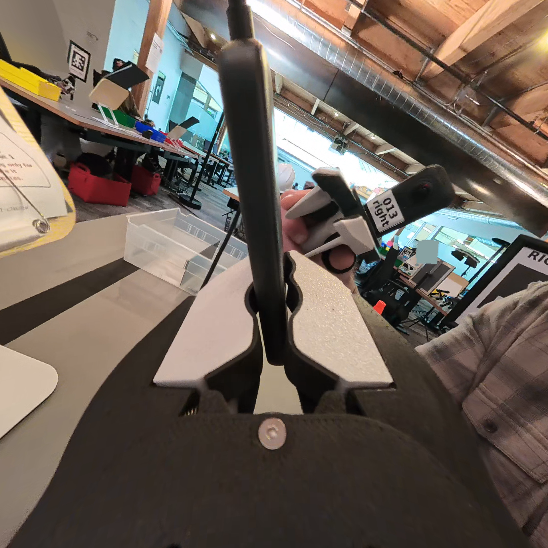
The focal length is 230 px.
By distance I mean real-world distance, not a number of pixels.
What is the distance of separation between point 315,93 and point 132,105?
2.67m

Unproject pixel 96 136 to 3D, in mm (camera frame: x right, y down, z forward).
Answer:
(-1437, -1113, 1866)

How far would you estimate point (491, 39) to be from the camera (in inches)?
101.67

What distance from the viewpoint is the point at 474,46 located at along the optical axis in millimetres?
2400

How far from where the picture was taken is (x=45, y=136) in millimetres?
1926

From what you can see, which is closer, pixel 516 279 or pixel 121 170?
pixel 516 279

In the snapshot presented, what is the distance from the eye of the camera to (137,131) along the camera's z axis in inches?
106.33

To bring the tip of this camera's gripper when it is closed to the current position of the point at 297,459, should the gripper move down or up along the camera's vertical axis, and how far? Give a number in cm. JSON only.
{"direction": "down", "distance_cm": 4.7}

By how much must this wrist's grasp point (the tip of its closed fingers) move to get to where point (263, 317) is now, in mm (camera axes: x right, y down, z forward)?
(-5, 28, -50)

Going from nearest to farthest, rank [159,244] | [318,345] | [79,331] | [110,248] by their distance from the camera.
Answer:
1. [318,345]
2. [79,331]
3. [159,244]
4. [110,248]

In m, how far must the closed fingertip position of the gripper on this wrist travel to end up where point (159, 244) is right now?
0.40

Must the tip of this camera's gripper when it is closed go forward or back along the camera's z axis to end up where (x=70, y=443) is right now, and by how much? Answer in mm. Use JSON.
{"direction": "back", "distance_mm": 91}

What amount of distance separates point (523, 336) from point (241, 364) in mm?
401

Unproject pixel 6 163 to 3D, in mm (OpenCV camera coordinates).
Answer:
(-214, -89, 185)

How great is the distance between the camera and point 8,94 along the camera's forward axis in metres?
1.58

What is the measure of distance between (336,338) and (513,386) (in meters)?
0.36

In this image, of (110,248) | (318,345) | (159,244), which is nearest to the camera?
(318,345)

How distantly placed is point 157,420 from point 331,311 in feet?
0.20

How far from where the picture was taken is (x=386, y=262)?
277.6cm

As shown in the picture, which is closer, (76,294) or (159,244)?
(76,294)

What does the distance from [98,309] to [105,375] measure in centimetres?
12.2

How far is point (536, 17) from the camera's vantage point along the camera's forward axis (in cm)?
220.3

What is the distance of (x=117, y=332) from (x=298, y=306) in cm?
36.2

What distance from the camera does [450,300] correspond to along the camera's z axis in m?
2.51

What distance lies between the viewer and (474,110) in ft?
11.37

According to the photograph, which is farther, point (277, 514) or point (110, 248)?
point (110, 248)

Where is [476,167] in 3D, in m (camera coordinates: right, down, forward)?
(3.413, -1.794, 3.880)
